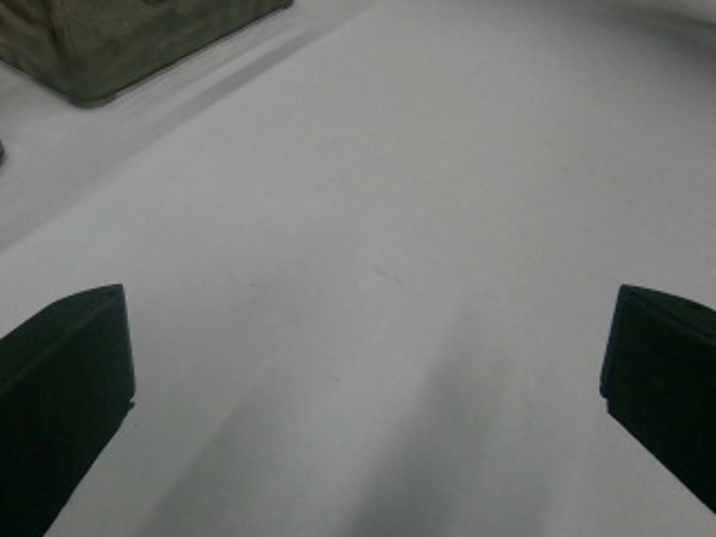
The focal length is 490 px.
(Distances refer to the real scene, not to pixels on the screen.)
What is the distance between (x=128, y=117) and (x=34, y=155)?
39 millimetres

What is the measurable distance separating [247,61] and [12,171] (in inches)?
4.62

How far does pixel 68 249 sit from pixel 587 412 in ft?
0.540

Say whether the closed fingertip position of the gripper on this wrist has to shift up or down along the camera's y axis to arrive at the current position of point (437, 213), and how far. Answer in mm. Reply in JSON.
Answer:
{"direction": "up", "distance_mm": 28}

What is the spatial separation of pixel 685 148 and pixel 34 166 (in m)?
0.289

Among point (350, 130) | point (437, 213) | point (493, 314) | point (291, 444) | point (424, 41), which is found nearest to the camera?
point (291, 444)

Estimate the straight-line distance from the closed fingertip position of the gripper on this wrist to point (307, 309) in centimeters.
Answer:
4.0

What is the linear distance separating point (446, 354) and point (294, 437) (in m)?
0.052

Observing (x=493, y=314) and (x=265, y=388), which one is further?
(x=493, y=314)

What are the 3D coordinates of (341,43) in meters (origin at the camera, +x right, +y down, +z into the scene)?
(-0.009, -0.119, 0.257)

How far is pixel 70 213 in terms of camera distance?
0.155 metres

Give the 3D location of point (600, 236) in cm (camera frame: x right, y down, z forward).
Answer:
(9.4, -1.3, 19.6)

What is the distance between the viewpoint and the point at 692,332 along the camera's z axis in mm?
68

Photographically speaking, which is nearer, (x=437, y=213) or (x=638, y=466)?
(x=638, y=466)

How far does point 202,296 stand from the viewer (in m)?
0.145

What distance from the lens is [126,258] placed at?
148 mm

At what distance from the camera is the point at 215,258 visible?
6.09 inches

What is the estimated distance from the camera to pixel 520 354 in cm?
15.4

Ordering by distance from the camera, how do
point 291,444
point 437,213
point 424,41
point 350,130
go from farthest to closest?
point 424,41 → point 350,130 → point 437,213 → point 291,444

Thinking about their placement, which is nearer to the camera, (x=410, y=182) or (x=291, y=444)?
(x=291, y=444)

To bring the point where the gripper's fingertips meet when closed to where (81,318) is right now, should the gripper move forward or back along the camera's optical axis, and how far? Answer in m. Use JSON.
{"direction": "back", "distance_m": 0.046}

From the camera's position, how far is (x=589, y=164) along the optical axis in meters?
0.225

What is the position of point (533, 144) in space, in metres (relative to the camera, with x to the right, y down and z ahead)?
(0.080, -0.057, 0.228)

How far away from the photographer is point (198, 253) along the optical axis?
0.506 feet

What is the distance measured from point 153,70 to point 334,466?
17.9cm

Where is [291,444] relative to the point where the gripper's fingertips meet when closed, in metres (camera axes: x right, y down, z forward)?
(-0.018, 0.037, 0.009)

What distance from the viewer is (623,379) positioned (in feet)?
0.261
